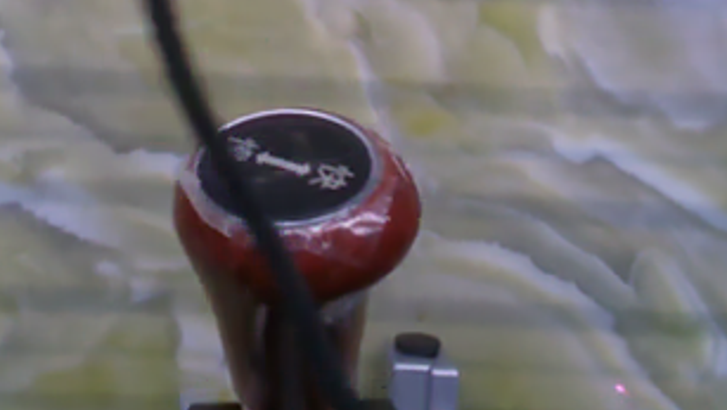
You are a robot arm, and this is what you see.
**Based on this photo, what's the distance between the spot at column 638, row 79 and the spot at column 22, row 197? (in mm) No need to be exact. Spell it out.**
Two hundred twenty-eight millimetres

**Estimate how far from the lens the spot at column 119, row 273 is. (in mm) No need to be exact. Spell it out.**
Three hundred ninety-three millimetres

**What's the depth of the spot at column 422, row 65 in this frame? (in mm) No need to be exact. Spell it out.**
Three hundred eighty-seven millimetres

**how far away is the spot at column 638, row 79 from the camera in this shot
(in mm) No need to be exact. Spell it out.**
Three hundred ninety-two millimetres

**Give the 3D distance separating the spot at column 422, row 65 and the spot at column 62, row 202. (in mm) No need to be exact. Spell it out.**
One hundred forty-one millimetres

